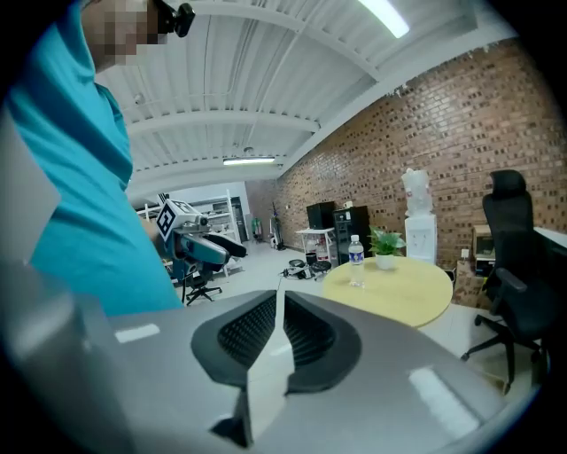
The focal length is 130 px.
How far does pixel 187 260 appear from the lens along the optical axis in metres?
0.23

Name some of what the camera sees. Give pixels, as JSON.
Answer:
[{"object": "bottle", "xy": [356, 256]}]

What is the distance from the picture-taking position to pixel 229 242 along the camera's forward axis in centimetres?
29.3
